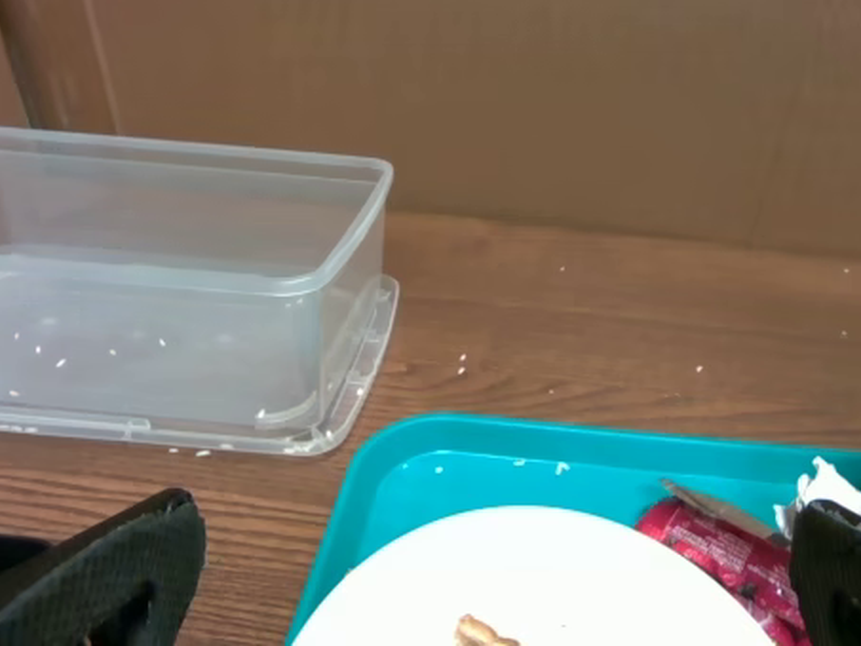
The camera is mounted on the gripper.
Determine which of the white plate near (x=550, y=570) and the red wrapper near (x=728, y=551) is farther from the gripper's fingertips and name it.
The red wrapper
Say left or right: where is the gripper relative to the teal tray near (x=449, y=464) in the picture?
Right
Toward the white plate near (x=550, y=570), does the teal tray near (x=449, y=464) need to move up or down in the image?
Down
